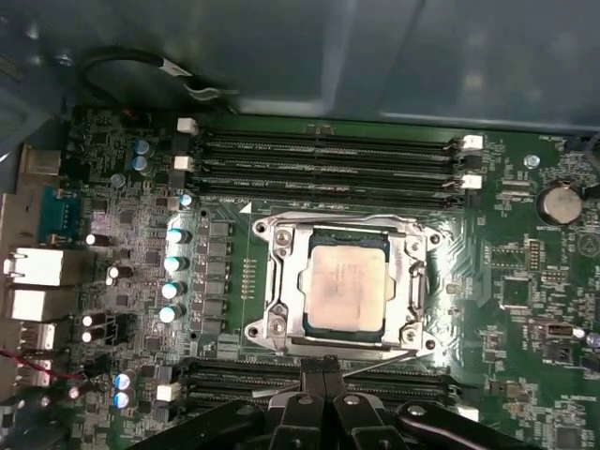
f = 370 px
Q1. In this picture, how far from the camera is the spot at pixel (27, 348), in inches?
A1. Close to 7.2 inches.

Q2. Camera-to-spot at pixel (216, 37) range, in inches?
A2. Roughly 5.6 inches.

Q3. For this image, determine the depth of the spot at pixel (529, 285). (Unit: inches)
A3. I'd say 7.8 inches.

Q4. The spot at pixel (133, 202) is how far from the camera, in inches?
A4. Estimated at 8.0 inches.

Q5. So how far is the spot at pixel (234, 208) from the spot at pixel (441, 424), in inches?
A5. Around 5.6 inches.

